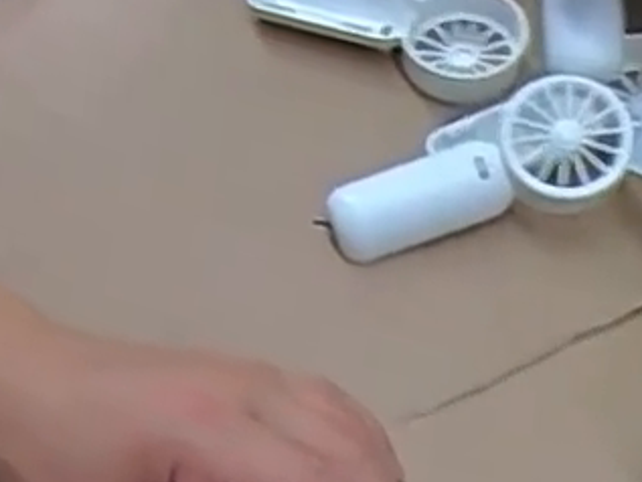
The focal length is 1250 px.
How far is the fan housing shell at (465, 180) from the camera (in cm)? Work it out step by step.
Edge pixels: (340, 256), (624, 102)
Real size ≈ 11.8 cm
Apparent size = √((624 - 340)² + (256 - 102)²) = 323 px
Depth = focal length × real size / apparent size = 1250 × 11.8 / 323 = 45.7 cm
